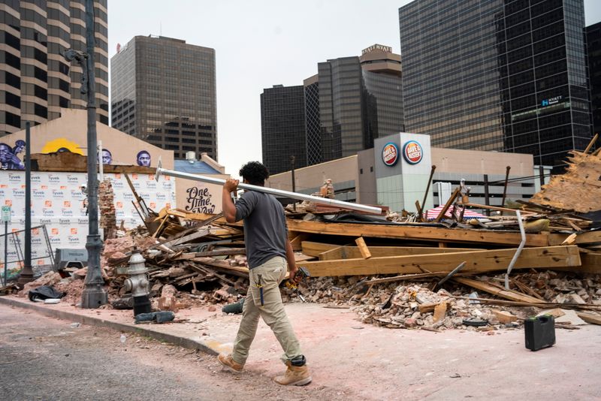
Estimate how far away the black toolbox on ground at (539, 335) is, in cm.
458.2
